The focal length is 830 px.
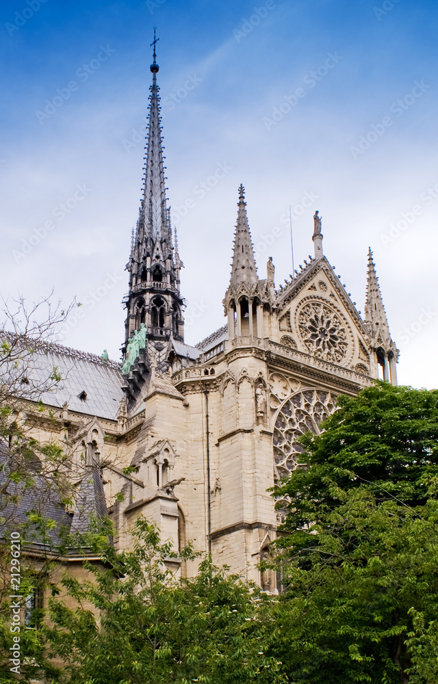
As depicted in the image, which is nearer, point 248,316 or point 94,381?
point 248,316

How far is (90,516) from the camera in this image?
15.6m

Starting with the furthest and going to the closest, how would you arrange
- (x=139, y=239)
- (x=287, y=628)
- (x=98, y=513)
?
1. (x=139, y=239)
2. (x=98, y=513)
3. (x=287, y=628)

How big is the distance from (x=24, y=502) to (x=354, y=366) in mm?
20406

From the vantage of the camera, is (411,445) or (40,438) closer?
(411,445)

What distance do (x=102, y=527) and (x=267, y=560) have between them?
7.66m

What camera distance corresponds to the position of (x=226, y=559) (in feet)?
96.7

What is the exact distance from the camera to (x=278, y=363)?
3409cm

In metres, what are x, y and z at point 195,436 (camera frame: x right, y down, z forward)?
(-0.93, 3.69, 32.69)

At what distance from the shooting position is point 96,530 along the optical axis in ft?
56.7

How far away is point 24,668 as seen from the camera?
15078mm

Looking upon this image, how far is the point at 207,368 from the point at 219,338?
6599 millimetres

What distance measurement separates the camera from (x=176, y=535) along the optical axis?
27.7 metres

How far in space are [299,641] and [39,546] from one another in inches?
250

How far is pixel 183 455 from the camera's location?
106 ft

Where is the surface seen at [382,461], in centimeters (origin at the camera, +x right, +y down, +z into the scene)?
(468, 342, 2388)

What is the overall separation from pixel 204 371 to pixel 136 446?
410 cm

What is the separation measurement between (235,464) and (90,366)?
17057mm

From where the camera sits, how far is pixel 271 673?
1553 centimetres

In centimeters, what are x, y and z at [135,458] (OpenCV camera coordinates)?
(-307, 431, 3077)

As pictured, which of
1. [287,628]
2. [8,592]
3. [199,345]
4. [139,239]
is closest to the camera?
[8,592]

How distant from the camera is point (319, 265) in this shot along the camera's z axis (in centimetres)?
3906

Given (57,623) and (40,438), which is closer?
(57,623)
